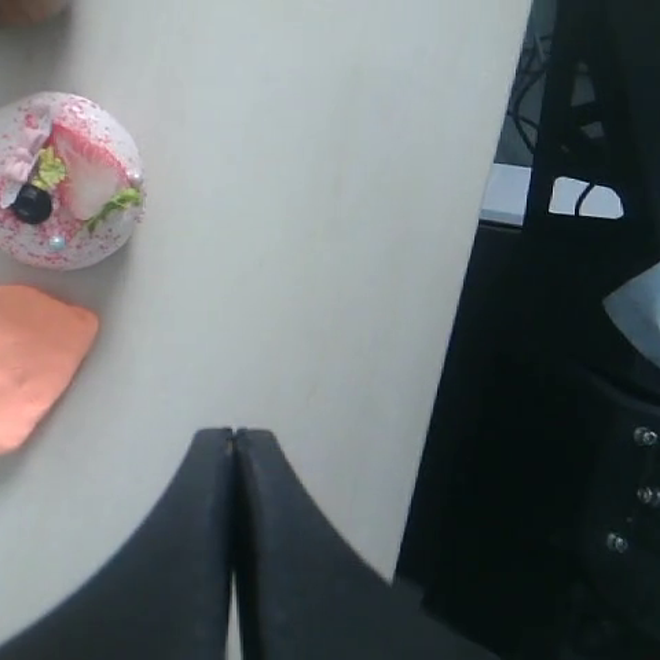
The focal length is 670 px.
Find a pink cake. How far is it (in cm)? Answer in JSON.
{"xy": [54, 165], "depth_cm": 24.3}
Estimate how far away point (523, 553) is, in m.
0.376
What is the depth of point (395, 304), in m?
0.326
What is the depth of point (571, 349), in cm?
43.5
